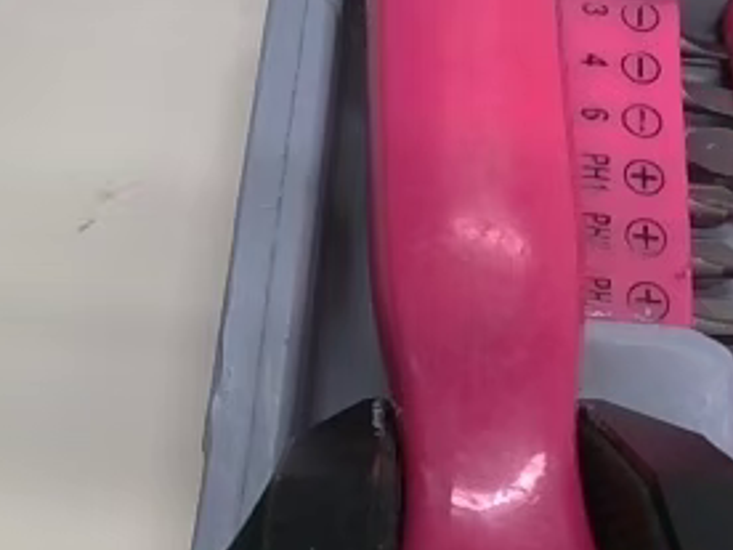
Find the distance between the open grey plastic tool case at (x=298, y=237) and the camera. No need to be exact.
Answer: Somewhere near 11 centimetres.
How far is the pink-handled screwdriver at (x=471, y=184) to the open grey plastic tool case at (x=298, y=237)? No need to be exact.
Answer: 2 centimetres or so.
Depth comparison between the spot at (x=70, y=413) and the pink-handled screwdriver at (x=471, y=184): which is farther?
Answer: The spot at (x=70, y=413) is deeper.
how much farther is the spot at (x=203, y=14) compared to the spot at (x=359, y=466)
No need to be exact.
Answer: Looks like 7 centimetres.
